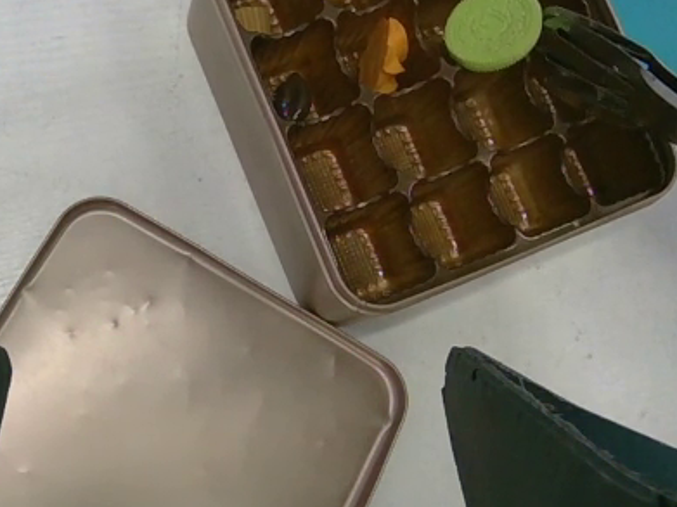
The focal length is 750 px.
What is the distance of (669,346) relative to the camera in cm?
42.2

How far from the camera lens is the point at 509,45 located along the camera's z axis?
0.360 metres

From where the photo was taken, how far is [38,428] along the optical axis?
1.032 ft

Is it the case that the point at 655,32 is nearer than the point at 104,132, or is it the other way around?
the point at 104,132

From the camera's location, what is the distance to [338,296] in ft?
1.048

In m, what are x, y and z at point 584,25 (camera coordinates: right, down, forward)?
(0.109, -0.103, 0.356)

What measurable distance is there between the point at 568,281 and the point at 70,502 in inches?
10.77

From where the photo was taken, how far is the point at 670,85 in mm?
339

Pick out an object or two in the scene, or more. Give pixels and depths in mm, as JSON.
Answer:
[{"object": "tin", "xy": [253, 180], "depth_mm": 360}]

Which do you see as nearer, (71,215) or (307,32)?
(71,215)

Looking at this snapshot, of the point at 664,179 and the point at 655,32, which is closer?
the point at 664,179

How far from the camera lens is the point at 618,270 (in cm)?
42.2

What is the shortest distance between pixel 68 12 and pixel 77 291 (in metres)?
0.138

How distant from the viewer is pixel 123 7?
0.364 m

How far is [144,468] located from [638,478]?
278 mm

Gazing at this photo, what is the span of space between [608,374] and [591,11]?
18.3 centimetres

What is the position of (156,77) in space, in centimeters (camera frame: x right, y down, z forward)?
(-9.0, -8.7, 36.3)

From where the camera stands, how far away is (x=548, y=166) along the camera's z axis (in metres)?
0.388
